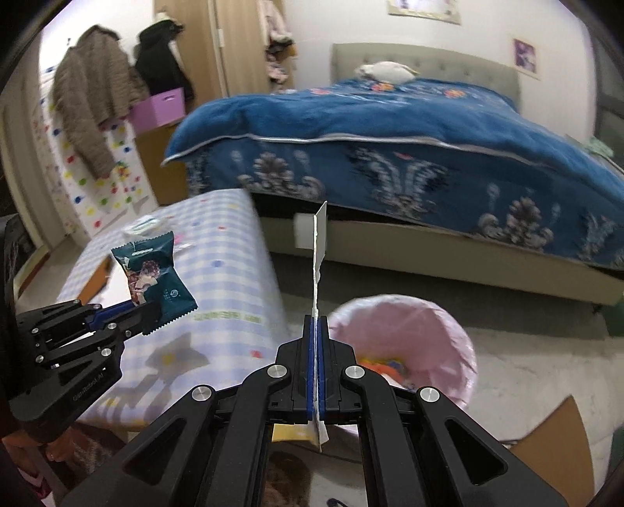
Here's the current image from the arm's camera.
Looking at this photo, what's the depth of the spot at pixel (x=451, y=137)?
0.344 m

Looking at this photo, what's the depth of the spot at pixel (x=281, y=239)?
0.677 m

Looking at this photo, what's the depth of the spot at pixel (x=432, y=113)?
0.353 m

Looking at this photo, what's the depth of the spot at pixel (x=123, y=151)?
1.103 m

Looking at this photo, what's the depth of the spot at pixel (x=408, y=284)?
0.787 m

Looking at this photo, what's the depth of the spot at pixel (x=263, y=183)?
0.567 m

